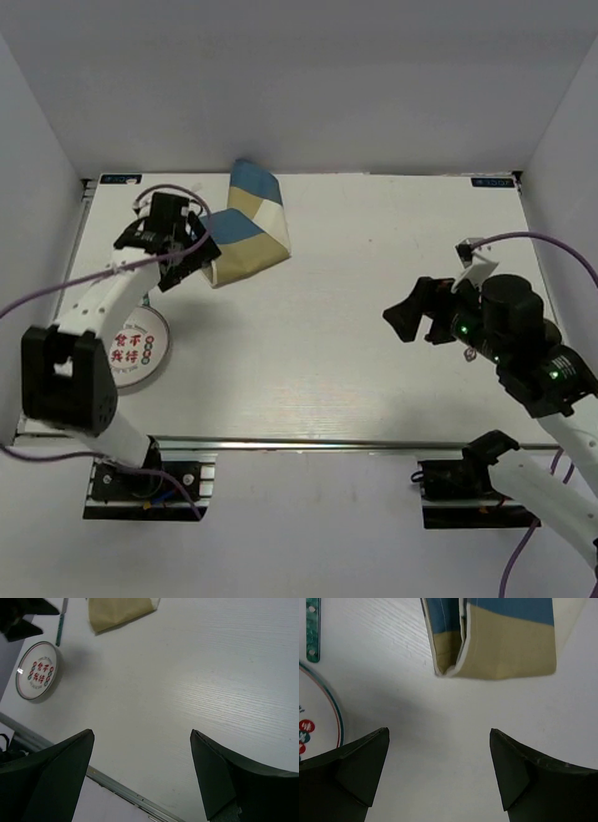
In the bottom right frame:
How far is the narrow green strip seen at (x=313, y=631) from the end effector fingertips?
It's 18.9 centimetres.
